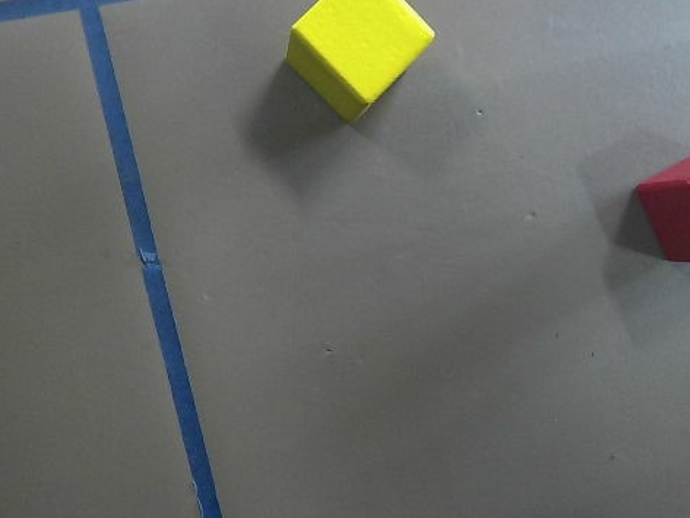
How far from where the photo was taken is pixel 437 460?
1.214 feet

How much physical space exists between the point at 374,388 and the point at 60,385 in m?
0.157

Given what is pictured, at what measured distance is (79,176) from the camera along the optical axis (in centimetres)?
34.2

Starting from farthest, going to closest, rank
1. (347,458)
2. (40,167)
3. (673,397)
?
(673,397) → (347,458) → (40,167)

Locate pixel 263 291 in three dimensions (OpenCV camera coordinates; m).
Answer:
(-0.042, 0.017, 0.355)

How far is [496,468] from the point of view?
1.229 ft

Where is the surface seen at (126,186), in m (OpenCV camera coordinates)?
(-0.109, -0.036, 0.345)

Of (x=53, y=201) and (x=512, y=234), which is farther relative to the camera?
(x=512, y=234)

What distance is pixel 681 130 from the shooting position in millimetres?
387

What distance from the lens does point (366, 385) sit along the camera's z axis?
1.193ft

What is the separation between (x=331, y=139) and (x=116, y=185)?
0.364 ft

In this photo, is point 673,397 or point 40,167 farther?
point 673,397

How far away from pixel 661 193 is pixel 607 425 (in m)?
0.133

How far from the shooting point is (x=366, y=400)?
36.4 centimetres

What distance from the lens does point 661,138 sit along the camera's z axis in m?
0.385

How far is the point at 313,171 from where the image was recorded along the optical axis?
358mm

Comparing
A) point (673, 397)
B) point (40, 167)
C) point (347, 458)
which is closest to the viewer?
point (40, 167)

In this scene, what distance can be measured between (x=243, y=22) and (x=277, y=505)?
0.251m

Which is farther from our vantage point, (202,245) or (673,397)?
(673,397)

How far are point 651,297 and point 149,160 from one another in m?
0.287

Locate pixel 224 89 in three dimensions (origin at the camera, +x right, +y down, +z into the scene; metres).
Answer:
(-0.062, -0.087, 0.351)

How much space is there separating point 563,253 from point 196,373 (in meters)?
0.209

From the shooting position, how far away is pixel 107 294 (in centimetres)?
34.5
